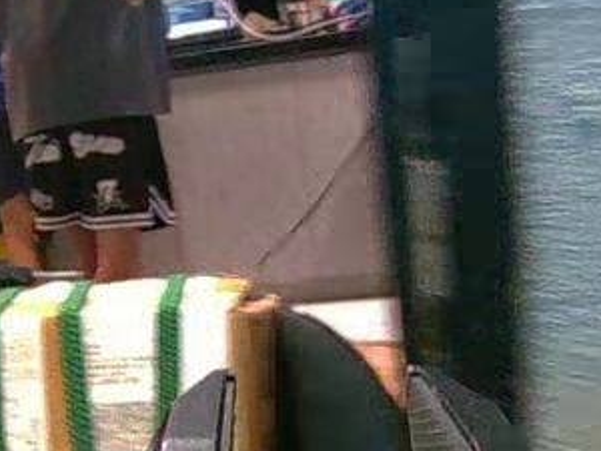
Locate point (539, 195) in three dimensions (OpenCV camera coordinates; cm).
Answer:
(6.0, -0.7, 21.2)

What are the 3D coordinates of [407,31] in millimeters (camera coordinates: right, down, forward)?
(28, -52, 224)

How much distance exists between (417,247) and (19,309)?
0.323m

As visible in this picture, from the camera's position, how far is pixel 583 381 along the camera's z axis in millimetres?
227

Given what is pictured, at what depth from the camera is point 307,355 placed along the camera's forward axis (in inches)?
21.67

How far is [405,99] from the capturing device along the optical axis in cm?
22.9

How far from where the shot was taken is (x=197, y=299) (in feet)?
1.555

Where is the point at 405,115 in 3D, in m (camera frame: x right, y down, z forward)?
(0.029, -0.030, 0.231)

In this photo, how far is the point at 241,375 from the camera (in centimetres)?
46.4

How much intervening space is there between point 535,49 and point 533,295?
64mm

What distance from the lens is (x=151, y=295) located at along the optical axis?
48.6 cm

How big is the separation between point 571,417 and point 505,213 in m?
0.063

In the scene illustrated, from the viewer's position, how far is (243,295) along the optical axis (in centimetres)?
49.7

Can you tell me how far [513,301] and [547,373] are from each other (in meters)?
0.023

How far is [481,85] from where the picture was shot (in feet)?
0.706

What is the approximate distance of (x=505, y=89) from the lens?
0.701ft

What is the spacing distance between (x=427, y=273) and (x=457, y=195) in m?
0.027
